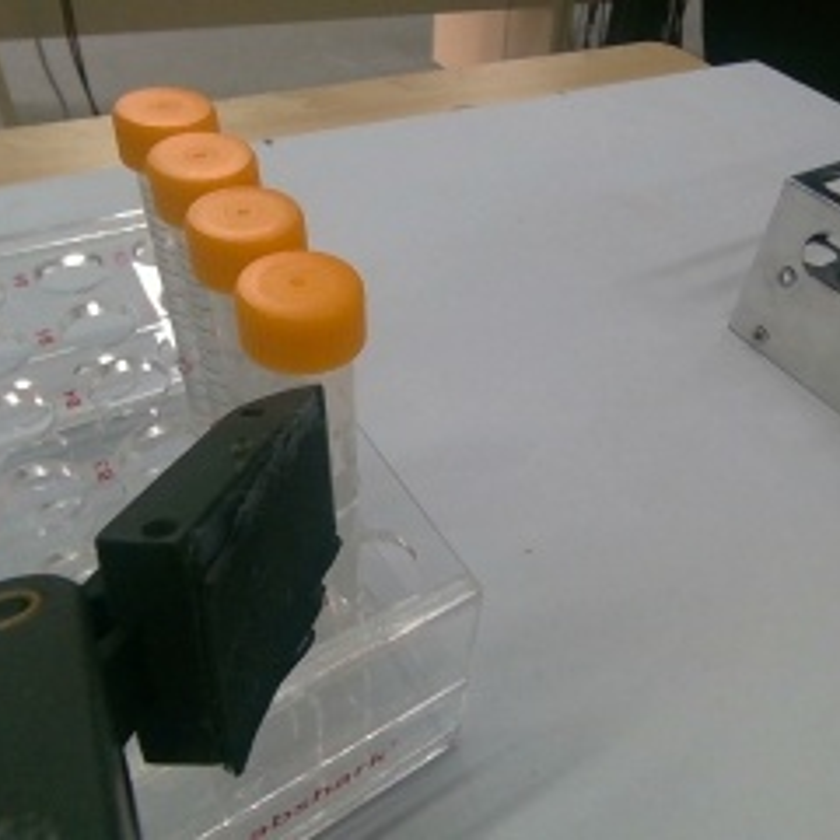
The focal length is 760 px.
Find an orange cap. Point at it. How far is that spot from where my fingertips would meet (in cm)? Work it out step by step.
Where the fingertips would meet: pixel (599, 433), depth ~ 11.2 cm
Orange cap: pixel (302, 295), depth ~ 12.1 cm
Forward = object depth - fingertip depth = 12.1 - 11.2 = 0.9 cm
Right of the fingertips ~ -4.6 cm
Down from the fingertips ~ -2.2 cm
Total distance = sqrt(forward**2 + right**2 + down**2) = sqrt(0.9**2 + (-4.6)**2 + (-2.2)**2) = 5.2 cm
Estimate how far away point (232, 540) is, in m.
0.07
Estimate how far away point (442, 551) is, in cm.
15.4
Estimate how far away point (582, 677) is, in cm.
21.3
